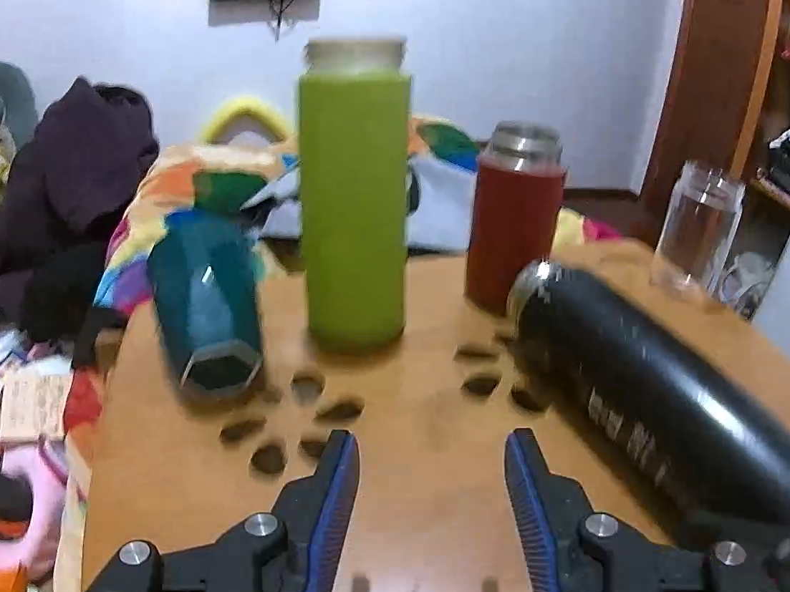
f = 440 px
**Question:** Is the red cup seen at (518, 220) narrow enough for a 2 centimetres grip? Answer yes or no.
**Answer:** No

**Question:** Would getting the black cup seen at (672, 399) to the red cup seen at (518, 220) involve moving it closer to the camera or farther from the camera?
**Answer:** Farther

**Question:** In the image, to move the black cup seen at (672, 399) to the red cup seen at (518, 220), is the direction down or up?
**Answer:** Up

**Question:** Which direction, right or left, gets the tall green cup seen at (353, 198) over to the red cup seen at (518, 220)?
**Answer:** Right

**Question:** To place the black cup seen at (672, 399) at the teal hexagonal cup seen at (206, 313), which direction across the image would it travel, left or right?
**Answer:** Left

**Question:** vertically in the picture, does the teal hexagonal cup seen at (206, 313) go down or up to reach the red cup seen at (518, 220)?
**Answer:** Up

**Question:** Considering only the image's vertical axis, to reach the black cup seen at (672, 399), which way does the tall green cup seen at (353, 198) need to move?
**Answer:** Down

